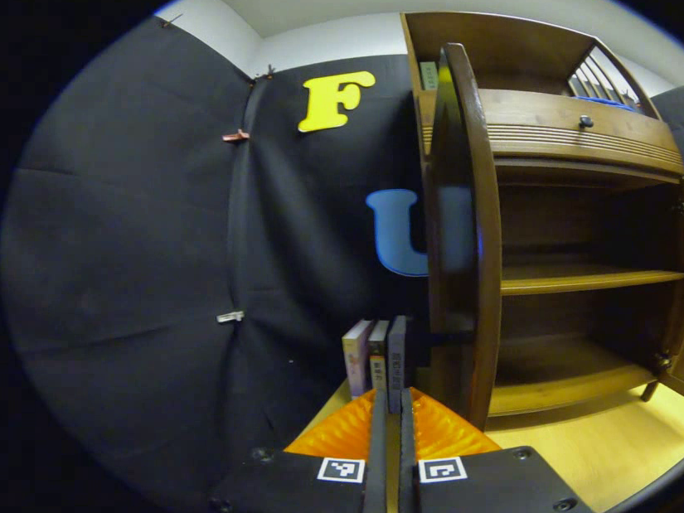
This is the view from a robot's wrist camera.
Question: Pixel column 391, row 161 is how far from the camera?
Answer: 81.3 centimetres.

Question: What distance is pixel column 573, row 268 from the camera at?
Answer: 42.1 centimetres.

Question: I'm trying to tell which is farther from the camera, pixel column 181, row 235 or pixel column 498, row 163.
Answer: Pixel column 181, row 235.

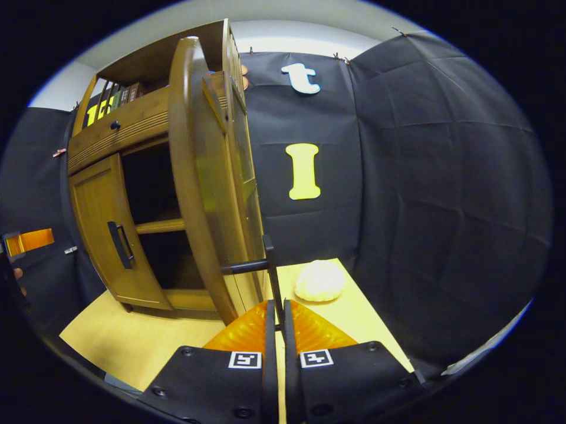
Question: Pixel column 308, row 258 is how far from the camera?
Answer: 111.3 centimetres.

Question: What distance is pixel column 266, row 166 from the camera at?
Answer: 92.2 centimetres.

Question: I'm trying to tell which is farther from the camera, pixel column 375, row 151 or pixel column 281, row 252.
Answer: Pixel column 281, row 252.

